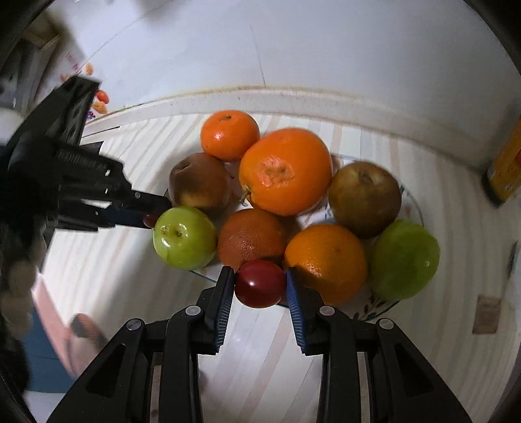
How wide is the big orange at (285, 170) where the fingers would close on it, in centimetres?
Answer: about 7.8 centimetres
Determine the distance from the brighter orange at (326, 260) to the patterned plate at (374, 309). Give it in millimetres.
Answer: about 78 millimetres
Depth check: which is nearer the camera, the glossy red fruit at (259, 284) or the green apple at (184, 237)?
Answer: the glossy red fruit
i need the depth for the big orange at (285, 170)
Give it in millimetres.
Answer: about 144 millimetres
